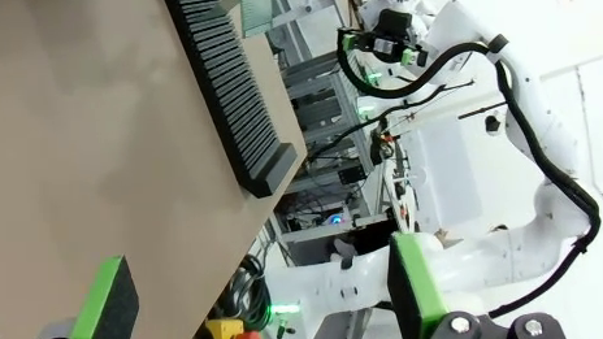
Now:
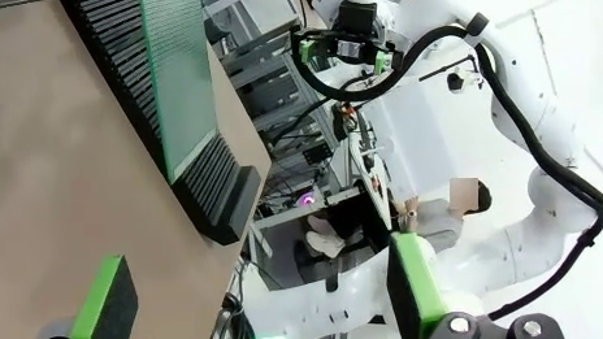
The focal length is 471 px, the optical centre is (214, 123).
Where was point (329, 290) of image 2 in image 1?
[343, 268]
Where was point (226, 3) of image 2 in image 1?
[282, 20]
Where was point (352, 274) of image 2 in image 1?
[366, 258]
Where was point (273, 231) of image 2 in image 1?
[299, 246]
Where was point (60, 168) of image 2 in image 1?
[140, 96]
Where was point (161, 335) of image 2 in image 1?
[197, 251]
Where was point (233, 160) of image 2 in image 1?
[274, 136]
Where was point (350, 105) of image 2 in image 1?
[389, 134]
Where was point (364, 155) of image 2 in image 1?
[396, 182]
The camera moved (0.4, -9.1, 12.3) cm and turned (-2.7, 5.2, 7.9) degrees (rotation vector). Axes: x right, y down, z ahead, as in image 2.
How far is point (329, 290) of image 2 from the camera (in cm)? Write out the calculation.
Same point in image 1: (343, 268)
Lens distortion: too large to triangulate
Depth ≈ 82.8 cm
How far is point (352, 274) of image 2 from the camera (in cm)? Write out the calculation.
Same point in image 1: (366, 258)
Lens distortion: too large to triangulate
Depth ≈ 83.6 cm
